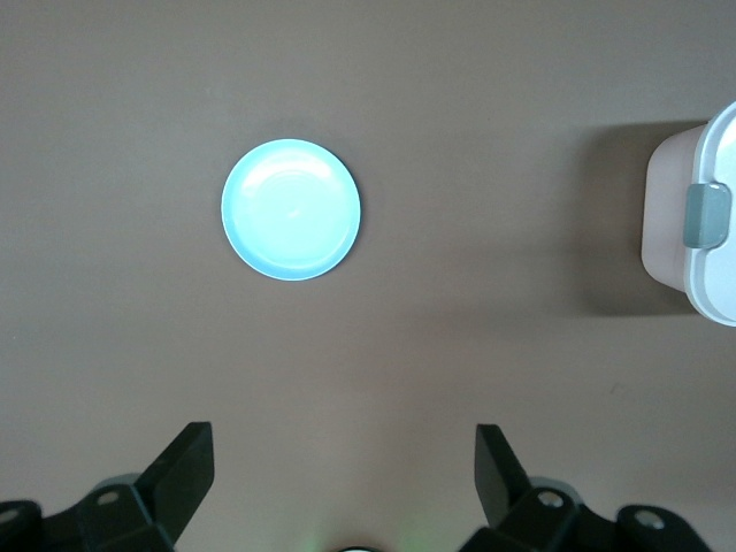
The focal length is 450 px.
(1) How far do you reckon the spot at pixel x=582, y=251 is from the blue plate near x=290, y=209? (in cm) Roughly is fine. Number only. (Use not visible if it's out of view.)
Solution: 40
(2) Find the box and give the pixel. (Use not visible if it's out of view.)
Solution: x=704, y=224
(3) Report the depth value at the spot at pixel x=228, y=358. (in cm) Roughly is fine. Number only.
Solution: 65
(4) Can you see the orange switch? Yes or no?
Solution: No
